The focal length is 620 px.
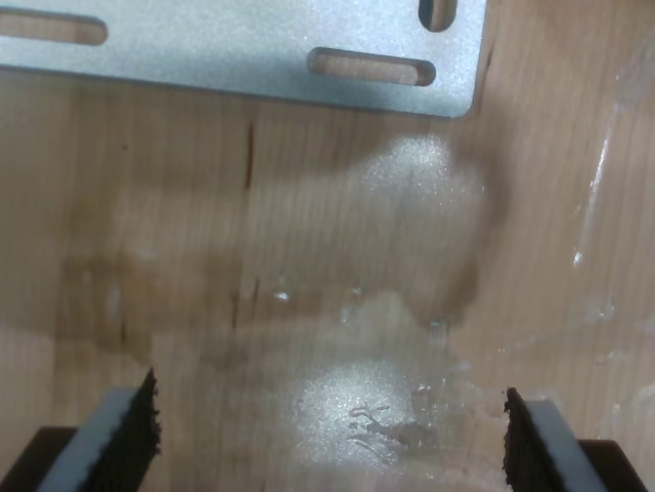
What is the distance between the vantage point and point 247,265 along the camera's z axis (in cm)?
16.1

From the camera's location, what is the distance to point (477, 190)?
0.167 m

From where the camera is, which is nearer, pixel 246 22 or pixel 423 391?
pixel 246 22

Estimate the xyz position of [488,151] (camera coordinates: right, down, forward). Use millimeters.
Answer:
(41, -24, 165)

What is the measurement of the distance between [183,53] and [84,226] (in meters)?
0.048

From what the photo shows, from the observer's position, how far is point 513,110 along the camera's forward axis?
16.4 centimetres

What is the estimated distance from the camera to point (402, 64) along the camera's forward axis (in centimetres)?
15.5

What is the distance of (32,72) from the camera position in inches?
5.70

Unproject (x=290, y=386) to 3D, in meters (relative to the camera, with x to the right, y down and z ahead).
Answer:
(-0.012, 0.039, 0.169)

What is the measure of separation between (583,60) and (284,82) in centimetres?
7.9

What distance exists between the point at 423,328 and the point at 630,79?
0.086 m

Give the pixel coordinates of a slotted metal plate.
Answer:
[257,52]

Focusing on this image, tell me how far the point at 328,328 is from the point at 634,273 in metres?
0.089

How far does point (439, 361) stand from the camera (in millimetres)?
175

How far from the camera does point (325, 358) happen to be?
0.556ft

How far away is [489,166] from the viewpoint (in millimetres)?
166

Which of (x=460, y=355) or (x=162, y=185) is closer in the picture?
(x=162, y=185)
